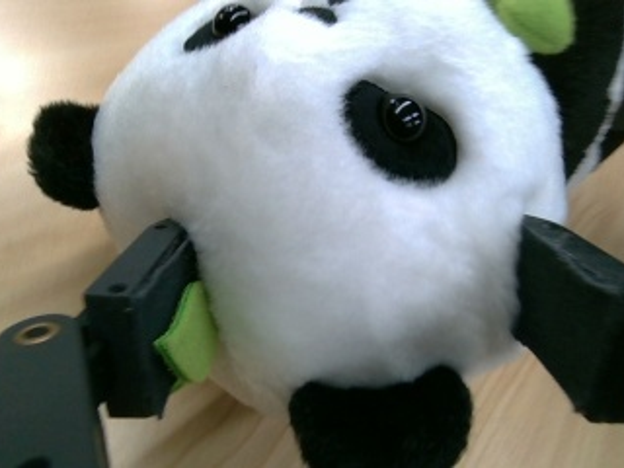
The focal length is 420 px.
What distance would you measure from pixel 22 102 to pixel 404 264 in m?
0.199

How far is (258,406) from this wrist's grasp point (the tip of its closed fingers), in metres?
0.050

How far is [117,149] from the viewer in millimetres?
115

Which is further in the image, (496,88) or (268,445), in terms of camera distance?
(268,445)

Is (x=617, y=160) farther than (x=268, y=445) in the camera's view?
Yes

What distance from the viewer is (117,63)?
23.4 centimetres

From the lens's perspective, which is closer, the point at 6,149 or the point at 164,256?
the point at 164,256

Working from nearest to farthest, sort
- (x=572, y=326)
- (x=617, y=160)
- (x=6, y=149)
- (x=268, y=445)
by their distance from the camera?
(x=572, y=326)
(x=268, y=445)
(x=6, y=149)
(x=617, y=160)

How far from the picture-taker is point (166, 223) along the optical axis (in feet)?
0.306

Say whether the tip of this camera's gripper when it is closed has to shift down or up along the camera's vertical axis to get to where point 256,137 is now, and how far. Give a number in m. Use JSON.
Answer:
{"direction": "up", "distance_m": 0.023}

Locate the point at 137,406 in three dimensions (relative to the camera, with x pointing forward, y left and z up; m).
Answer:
(0.070, 0.029, -0.029)

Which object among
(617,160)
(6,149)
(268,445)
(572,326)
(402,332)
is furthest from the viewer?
(617,160)

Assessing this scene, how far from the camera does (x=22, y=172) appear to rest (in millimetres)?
173

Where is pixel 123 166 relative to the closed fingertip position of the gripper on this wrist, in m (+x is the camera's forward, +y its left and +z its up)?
(0.003, 0.060, 0.020)

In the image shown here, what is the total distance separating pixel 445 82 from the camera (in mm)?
98

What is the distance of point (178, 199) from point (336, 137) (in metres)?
0.039

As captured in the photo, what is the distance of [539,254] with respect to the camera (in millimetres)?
79

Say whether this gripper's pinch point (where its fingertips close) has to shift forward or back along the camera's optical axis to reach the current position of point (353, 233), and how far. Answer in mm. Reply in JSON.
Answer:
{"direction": "back", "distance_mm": 21}

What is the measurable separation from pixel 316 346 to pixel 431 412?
28 millimetres

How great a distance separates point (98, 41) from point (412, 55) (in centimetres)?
21.5

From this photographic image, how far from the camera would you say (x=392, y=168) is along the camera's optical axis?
0.307ft

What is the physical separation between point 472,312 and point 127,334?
0.240 ft

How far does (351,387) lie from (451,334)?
2.6cm

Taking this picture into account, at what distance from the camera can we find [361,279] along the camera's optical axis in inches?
3.58

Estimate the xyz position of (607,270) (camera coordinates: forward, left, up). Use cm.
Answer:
(7.0, -4.8, -0.6)

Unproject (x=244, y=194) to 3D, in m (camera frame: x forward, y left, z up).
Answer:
(0.094, 0.015, 0.009)

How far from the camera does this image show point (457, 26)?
0.100 m
